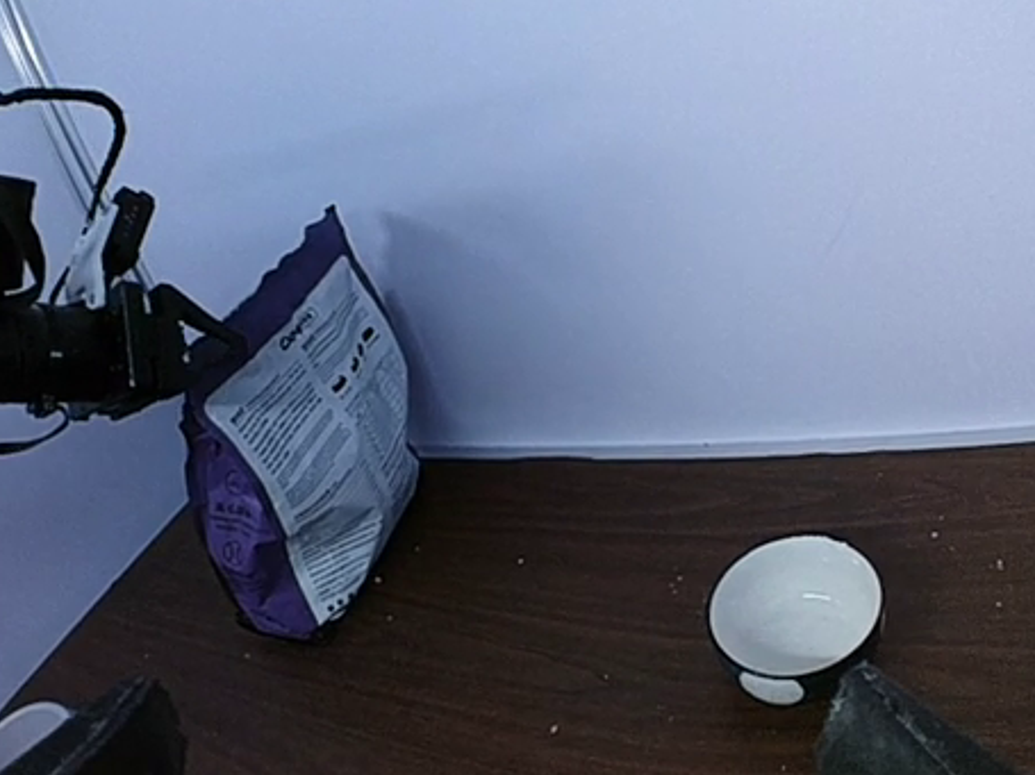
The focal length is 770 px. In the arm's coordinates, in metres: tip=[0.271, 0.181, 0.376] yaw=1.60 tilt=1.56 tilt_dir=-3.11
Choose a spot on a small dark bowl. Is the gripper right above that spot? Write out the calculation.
Small dark bowl: pixel (797, 610)
Going straight down, the gripper lands: below the picture
Offset right in the picture ~ 0.095 m
Offset up in the picture ~ 0.282 m
Picture right, in the arm's axes = (cos(yaw), sin(yaw)) = (cos(1.60), sin(1.60)) = (-0.029, 1.000)
Picture up, in the arm's axes = (-sin(yaw), cos(yaw)) = (-1.000, -0.029)
Move = offset right * picture right + offset up * picture up = 0.095 * (-0.029, 1.000) + 0.282 * (-1.000, -0.029) = (-0.285, 0.087) m
Goal = tip + move = (0.271, 0.181) + (-0.285, 0.087) = (-0.014, 0.268) m
Length of the move = sqrt((-0.285)**2 + 0.087**2) = 0.298 m
Lined up (within 0.02 m)? 0.298 >= 0.02, so no
